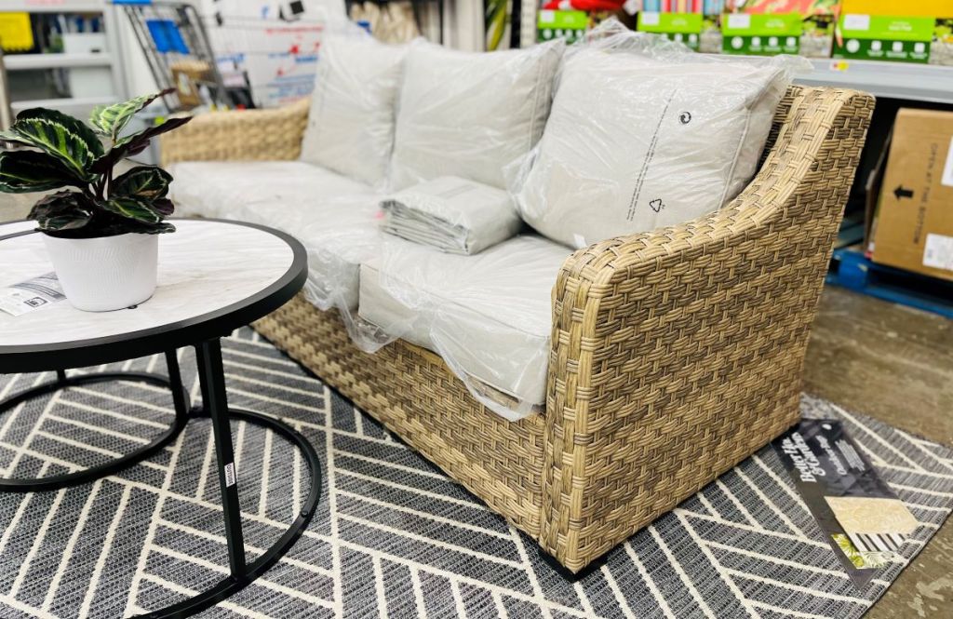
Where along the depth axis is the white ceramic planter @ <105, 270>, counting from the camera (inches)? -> It's roughly 64.0 in from the lens.
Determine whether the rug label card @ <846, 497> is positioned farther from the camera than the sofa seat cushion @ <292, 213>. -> no
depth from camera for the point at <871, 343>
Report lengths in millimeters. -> Roughly 2651 mm.
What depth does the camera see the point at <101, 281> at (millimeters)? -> The camera is 1631 mm from the point at <101, 281>.
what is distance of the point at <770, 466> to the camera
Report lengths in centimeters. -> Somewhere near 207.5 cm.
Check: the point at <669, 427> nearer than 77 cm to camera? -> no
